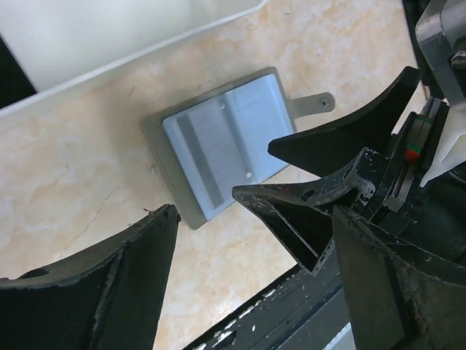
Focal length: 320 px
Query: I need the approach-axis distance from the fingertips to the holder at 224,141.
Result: 5.3 in
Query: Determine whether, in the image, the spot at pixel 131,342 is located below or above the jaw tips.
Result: Below
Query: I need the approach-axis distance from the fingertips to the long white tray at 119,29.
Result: 6.4 in
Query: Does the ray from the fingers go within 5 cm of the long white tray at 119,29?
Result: No
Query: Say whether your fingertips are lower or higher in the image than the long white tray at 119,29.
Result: Lower
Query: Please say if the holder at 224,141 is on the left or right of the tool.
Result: Left
